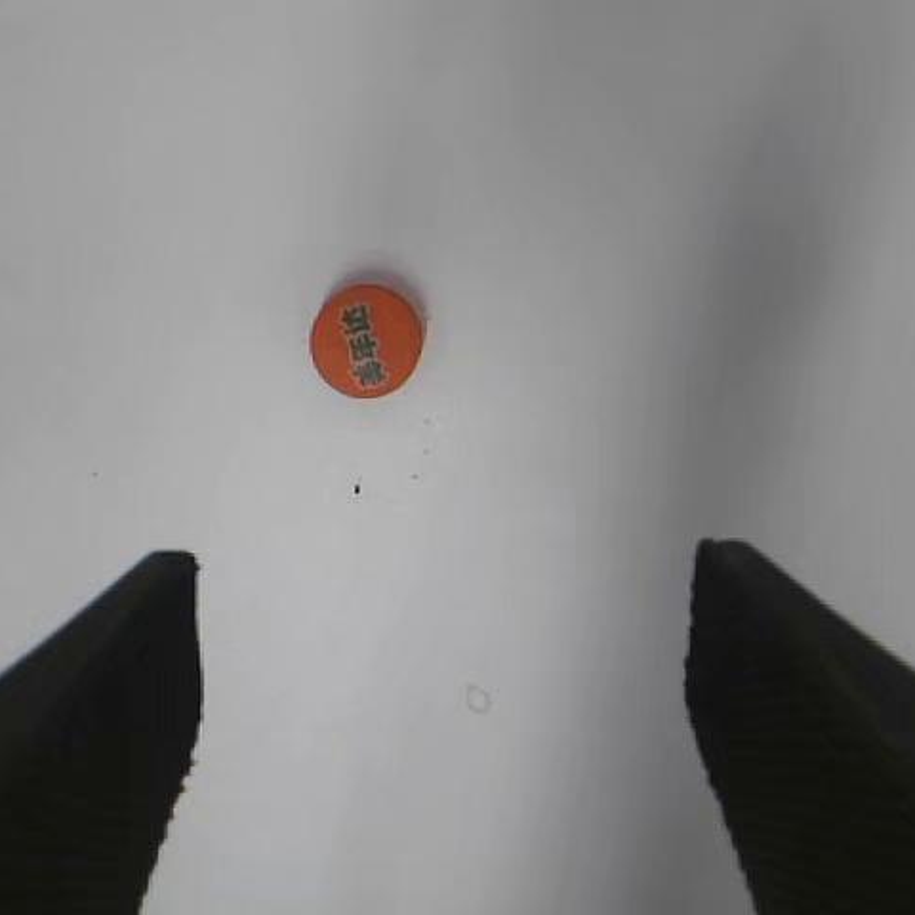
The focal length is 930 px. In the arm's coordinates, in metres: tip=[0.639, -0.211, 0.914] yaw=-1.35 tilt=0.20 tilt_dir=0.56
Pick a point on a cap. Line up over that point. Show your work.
Cap: at (368, 340)
Spot straight below the gripper: (472, 394)
Gap right in the image ≈ -0.027 m
Gap up in the image ≈ 0.017 m
Image right, in the arm's axes = (cos(yaw), sin(yaw)) = (cos(-1.35), sin(-1.35)) = (0.219, -0.976)
Image up, in the arm's axes = (-sin(yaw), cos(yaw)) = (0.976, 0.219)
Move = gap right × image right + gap up × image up = -0.027 × (0.219, -0.976) + 0.017 × (0.976, 0.219) = (0.011, 0.030) m
Target = tip + move = (0.639, -0.211) + (0.011, 0.030) = (0.650, -0.181) m
Length of the move = √(0.011² + 0.030²) = 0.032 m
Lined up before moving (within 0.02 m)? 0.032 ≥ 0.02, so no
